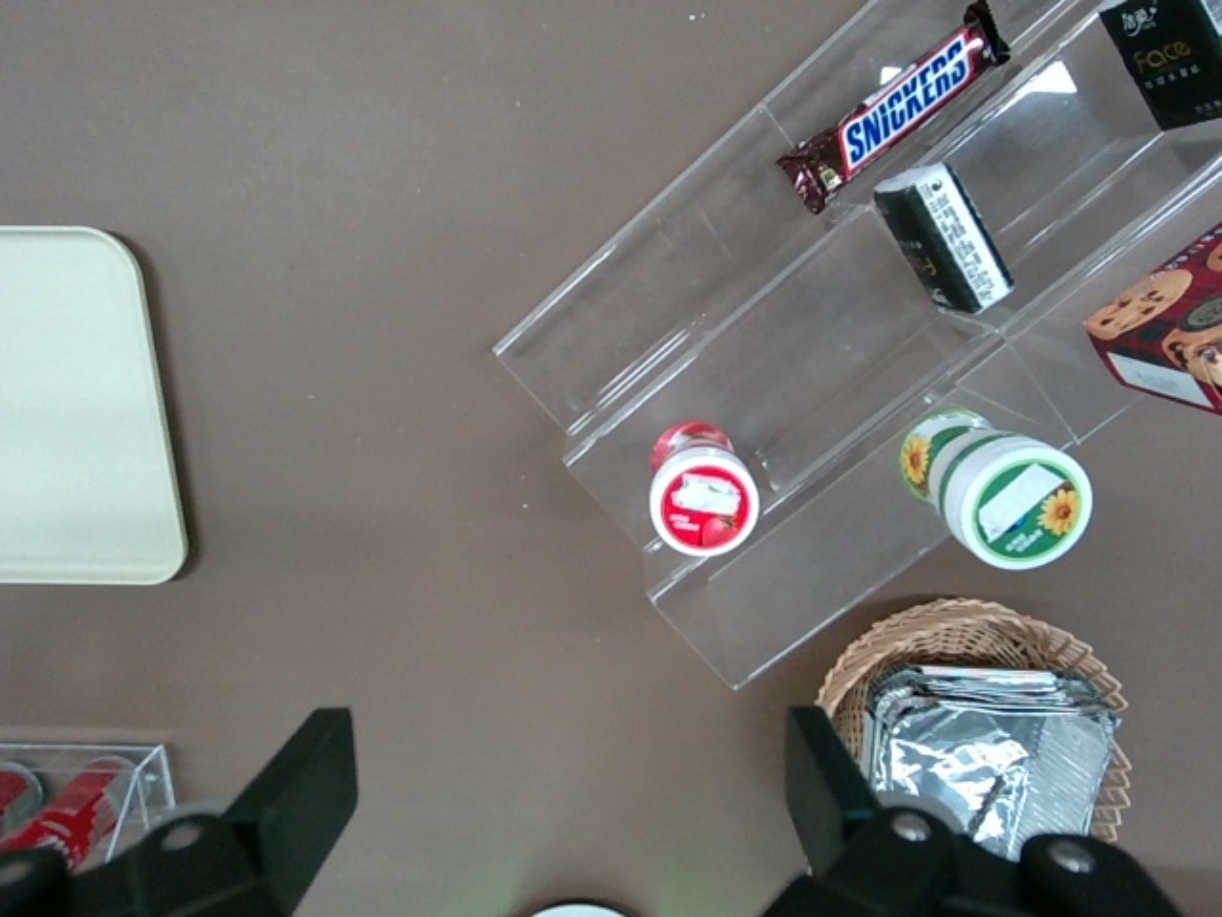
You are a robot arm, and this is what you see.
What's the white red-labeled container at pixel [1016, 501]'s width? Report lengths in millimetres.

51 millimeters.

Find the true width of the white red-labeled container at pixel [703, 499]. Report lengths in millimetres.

53 millimeters.

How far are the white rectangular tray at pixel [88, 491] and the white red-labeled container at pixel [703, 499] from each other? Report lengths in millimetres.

487 millimeters.

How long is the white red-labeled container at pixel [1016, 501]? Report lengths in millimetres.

93 millimeters.

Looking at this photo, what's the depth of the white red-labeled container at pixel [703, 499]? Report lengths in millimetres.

369 millimeters.

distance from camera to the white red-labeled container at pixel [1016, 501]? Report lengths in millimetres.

304 millimeters.

